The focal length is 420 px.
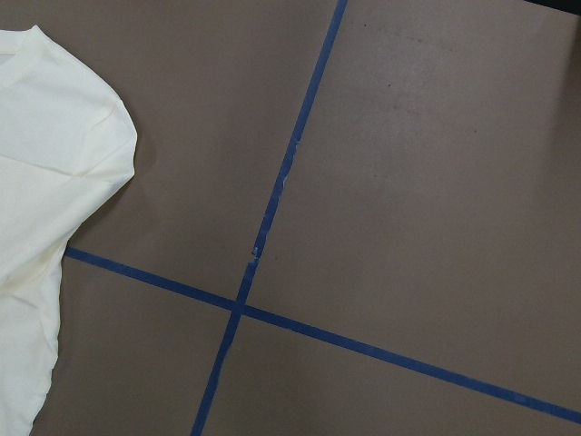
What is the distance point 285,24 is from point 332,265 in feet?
0.861

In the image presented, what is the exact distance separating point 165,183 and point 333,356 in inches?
9.51

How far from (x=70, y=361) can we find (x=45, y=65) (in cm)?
31.1

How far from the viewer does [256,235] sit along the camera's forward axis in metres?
0.422

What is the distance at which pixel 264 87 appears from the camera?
0.444m

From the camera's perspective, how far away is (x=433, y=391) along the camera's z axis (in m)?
0.397

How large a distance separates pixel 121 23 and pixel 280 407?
17.09 inches

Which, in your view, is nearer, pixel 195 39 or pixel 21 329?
pixel 21 329

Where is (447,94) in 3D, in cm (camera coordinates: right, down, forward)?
(16.2, -12.7, 43.8)

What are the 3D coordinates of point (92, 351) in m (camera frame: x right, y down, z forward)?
(-0.195, 0.132, 0.409)

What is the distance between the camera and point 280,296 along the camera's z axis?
413 millimetres

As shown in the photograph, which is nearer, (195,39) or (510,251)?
(510,251)

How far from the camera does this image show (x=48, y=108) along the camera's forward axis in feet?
1.465

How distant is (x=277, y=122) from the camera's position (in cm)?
43.8

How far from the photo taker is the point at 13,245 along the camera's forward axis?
424 millimetres

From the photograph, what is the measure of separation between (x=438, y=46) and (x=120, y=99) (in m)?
0.342

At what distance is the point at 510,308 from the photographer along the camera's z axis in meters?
0.406

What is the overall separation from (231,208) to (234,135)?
3.02 inches

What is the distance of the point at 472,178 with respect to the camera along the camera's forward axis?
42.5 cm

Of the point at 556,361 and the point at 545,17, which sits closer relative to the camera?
the point at 556,361

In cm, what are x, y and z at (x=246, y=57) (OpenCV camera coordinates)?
(-4.8, -17.0, 44.9)
